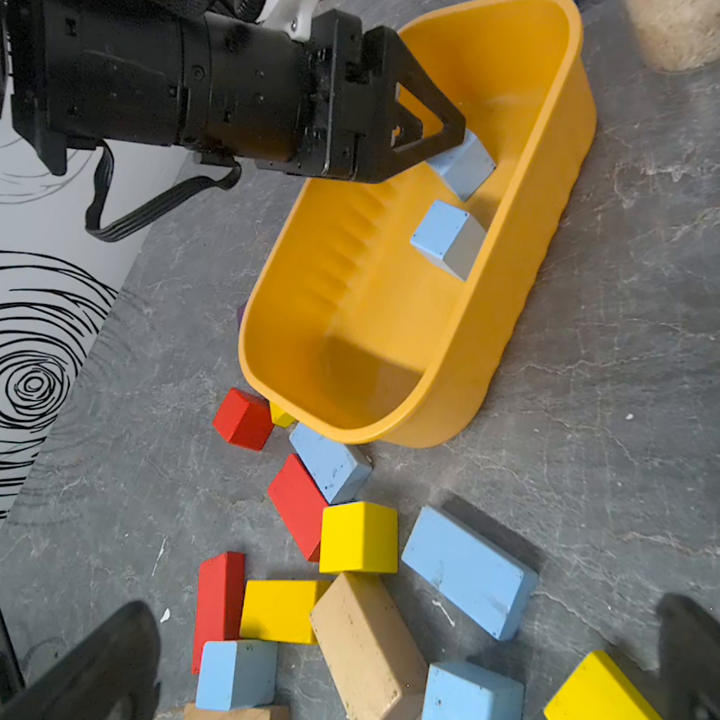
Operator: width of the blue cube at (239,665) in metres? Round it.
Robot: 0.04
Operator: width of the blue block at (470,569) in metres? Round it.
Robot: 0.03
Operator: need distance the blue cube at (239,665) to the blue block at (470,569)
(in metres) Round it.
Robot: 0.14
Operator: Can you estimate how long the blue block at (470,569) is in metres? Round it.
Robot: 0.06
